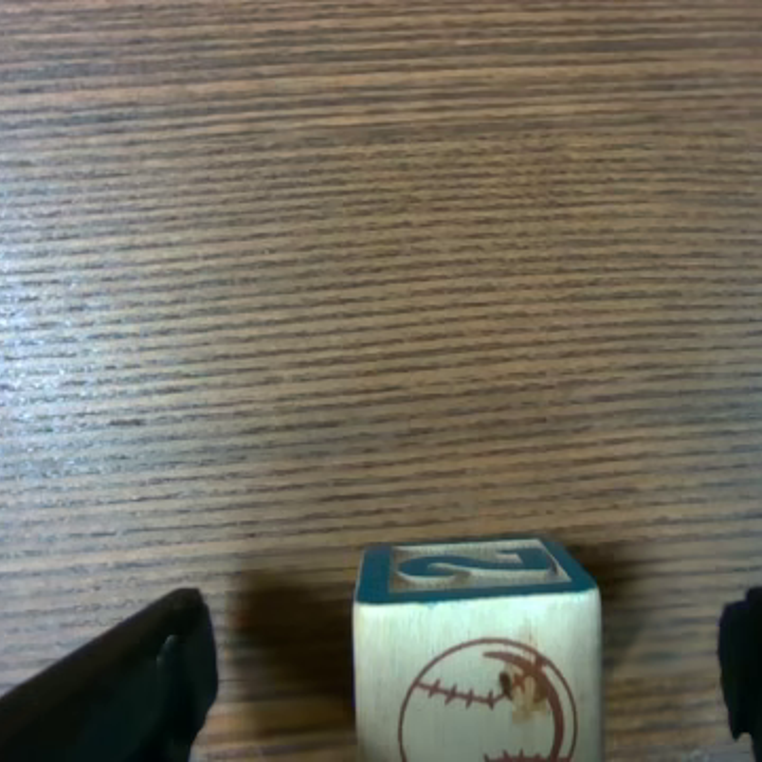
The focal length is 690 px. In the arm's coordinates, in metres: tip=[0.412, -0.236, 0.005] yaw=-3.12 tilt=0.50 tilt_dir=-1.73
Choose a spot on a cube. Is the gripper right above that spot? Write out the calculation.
Cube: at (479, 667)
Where the gripper would land: (473, 626)
Offset right in the image ≈ -0.001 m
Offset up in the image ≈ 0.001 m
Image right, in the arm's axes = (cos(yaw), sin(yaw)) = (cos(-3.12), sin(-3.12)) = (-1.000, -0.022)
Image up, in the arm's axes = (-sin(yaw), cos(yaw)) = (0.022, -1.000)
Move = offset right × image right + offset up × image up = -0.001 × (-1.000, -0.022) + 0.001 × (0.022, -1.000) = (0.001, -0.001) m
Target = tip + move = (0.412, -0.236) + (0.001, -0.001) = (0.413, -0.237) m
Length of the move = √(0.001² + (-0.001)²) = 0.001 m
Lined up (within 0.02 m)? 0.001 < 0.02, so yes
